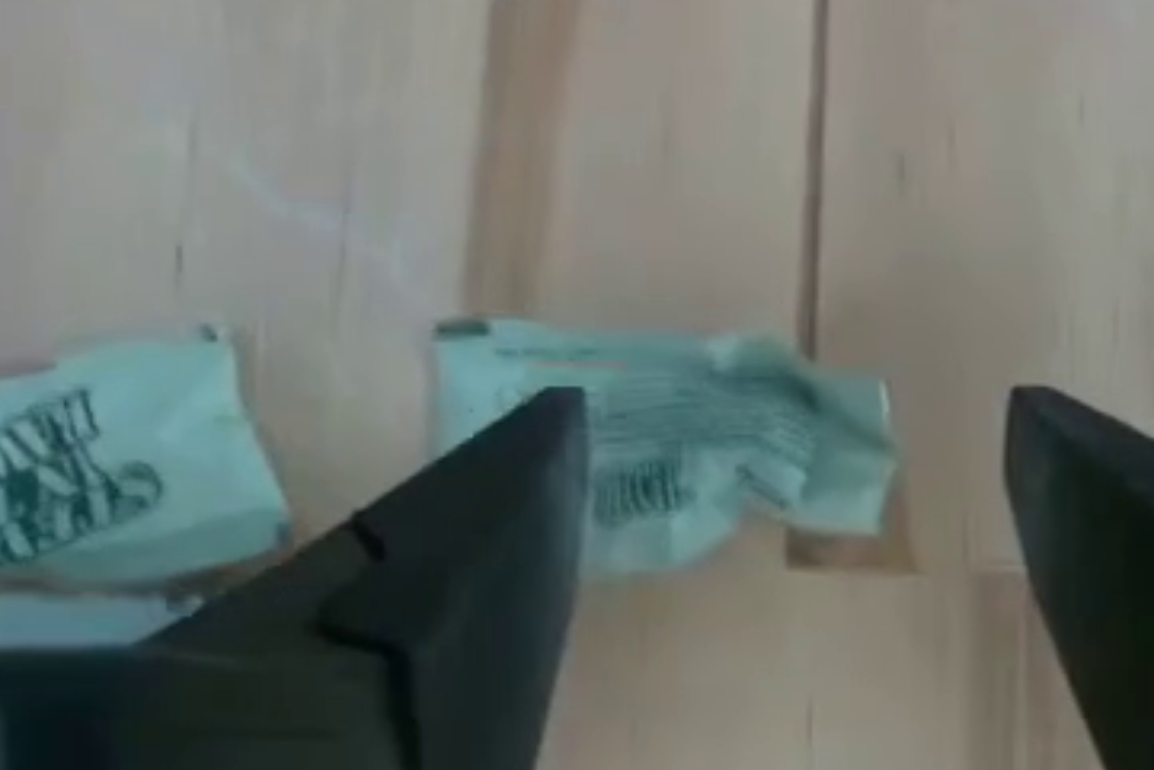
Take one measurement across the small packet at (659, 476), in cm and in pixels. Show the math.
Actual span ≈ 2.9 cm
Edges: (653, 571), (669, 338)
Apparent span = √((669 − 653)² + (571 − 338)²) = 234 px
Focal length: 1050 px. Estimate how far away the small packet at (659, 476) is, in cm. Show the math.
Depth = focal length × actual span / apparent span = 1050 × 2.9 / 234 = 13.0 cm
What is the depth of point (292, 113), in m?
0.133
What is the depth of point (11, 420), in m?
0.122
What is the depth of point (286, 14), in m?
0.134
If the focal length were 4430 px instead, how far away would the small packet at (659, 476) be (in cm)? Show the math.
Depth = focal length × actual span / apparent span = 4430 × 2.9 / 234 = 54.9 cm
